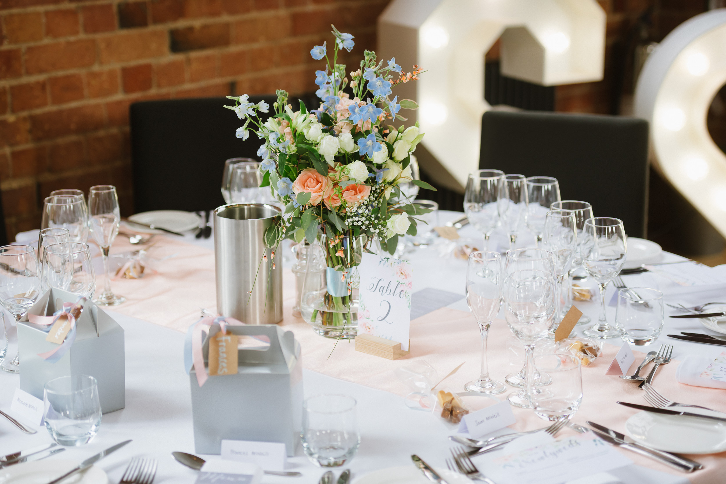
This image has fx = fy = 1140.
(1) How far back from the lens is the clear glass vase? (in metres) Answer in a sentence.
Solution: The depth is 1.76 metres.
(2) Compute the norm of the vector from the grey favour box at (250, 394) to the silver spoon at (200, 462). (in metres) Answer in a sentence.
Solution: It's about 0.10 metres.
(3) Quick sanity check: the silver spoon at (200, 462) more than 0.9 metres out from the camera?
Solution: yes
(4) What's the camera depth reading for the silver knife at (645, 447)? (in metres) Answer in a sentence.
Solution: It's 1.41 metres away.
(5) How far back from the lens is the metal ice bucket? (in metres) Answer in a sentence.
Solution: The metal ice bucket sits about 1.77 metres away.
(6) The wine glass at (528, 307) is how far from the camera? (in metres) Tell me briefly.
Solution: Approximately 1.53 metres.
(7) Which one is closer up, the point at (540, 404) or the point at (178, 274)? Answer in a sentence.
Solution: It's the point at (540, 404).
